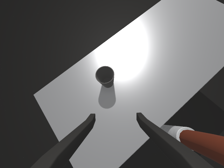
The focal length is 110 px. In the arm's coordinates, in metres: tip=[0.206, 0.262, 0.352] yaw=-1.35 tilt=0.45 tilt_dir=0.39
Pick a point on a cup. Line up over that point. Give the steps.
Cup: at (105, 76)
Where the gripper would land: (121, 119)
Error right in the picture ≈ -0.071 m
Error up in the picture ≈ 0.218 m
Picture right, in the arm's axes = (cos(yaw), sin(yaw)) = (cos(-1.35), sin(-1.35)) = (0.219, -0.976)
Picture up, in the arm's axes = (-sin(yaw), cos(yaw)) = (0.976, 0.219)
Move = error right * picture right + error up * picture up = -0.071 * (0.219, -0.976) + 0.218 * (0.976, 0.219) = (0.197, 0.117) m
Target = tip + move = (0.206, 0.262) + (0.197, 0.117) = (0.403, 0.379) m
Length of the move = sqrt(0.197^2 + 0.117^2) = 0.229 m
Lined up already (within 0.02 m)? 0.229 >= 0.02, so no
